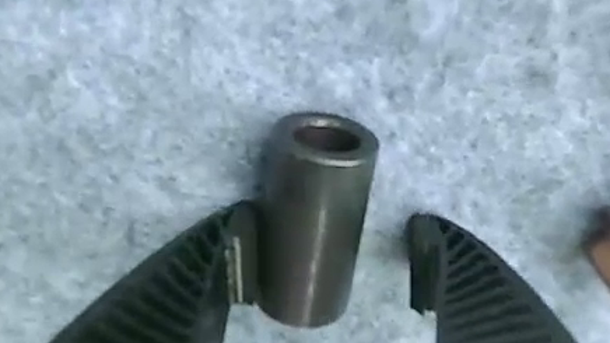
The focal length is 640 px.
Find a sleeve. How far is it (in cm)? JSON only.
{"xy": [318, 182], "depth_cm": 11.1}
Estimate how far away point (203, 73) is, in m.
0.131
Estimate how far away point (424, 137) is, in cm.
13.4
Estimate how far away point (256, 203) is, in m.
0.138
